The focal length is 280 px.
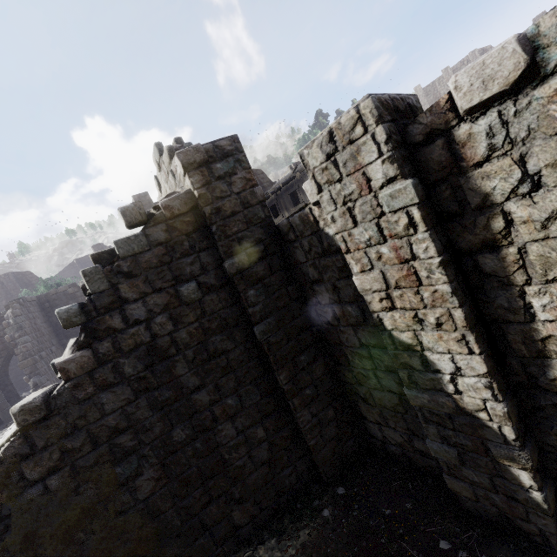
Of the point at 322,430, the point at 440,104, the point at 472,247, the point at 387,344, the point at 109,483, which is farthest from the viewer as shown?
the point at 322,430

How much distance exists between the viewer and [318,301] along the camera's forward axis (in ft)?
18.8

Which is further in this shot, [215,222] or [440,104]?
[215,222]

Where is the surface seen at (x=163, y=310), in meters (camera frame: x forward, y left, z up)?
(5.29, 2.19, -0.60)

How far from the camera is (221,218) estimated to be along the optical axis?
5473mm

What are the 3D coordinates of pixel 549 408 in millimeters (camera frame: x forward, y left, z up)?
(3430, -3339, -1602)

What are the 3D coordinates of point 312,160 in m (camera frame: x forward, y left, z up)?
(3.98, -0.48, 1.69)

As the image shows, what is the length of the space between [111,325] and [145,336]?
1.95 feet

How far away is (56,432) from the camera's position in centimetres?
456

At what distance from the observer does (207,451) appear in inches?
215

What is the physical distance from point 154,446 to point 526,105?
6998 millimetres

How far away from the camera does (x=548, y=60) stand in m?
2.36

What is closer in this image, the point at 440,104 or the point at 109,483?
the point at 440,104

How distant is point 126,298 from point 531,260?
5886mm

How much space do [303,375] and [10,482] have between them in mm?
5093

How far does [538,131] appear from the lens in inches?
101

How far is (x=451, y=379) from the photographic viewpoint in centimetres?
379

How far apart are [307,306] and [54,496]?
537cm

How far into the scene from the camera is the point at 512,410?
3469 millimetres

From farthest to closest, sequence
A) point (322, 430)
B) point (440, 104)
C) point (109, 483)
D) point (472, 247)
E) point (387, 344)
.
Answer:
1. point (322, 430)
2. point (109, 483)
3. point (387, 344)
4. point (472, 247)
5. point (440, 104)

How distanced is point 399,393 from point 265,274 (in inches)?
133

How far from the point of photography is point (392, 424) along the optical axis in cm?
560

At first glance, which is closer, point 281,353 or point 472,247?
point 472,247
